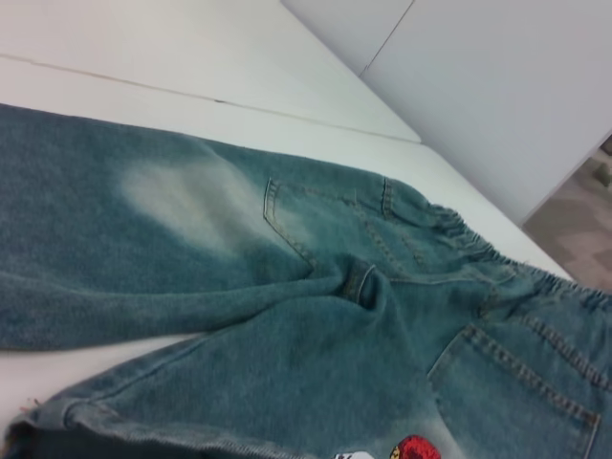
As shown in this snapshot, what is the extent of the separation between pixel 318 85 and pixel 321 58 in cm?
16.8

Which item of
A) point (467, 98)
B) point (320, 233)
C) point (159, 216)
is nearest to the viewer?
point (159, 216)

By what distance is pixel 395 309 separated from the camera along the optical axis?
0.403m

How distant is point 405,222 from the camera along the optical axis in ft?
1.937

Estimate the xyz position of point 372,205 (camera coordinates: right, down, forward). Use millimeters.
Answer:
(72, -28, 575)

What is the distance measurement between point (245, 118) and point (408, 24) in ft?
1.795

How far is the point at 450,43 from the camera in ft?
3.200

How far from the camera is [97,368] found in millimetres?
254

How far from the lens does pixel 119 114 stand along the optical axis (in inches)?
17.59

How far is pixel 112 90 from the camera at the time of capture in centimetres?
47.1

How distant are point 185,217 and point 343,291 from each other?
4.55 inches

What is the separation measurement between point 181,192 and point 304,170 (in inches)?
6.25

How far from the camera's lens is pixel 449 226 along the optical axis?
0.614 meters

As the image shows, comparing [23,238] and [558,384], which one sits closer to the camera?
[23,238]

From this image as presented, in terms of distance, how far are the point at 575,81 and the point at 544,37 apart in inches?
3.29

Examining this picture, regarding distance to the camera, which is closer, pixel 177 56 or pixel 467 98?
pixel 177 56

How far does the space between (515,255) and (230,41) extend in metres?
0.464

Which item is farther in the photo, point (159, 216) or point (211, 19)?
point (211, 19)

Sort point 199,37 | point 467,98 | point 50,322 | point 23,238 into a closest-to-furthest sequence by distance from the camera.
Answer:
point 50,322
point 23,238
point 199,37
point 467,98

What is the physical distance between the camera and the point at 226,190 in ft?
1.417

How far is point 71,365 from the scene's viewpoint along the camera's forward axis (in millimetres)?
248

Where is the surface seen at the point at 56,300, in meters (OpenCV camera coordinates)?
(-0.106, 0.030, 0.257)

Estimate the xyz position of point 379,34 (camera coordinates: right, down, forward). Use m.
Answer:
(0.142, -0.356, 1.049)
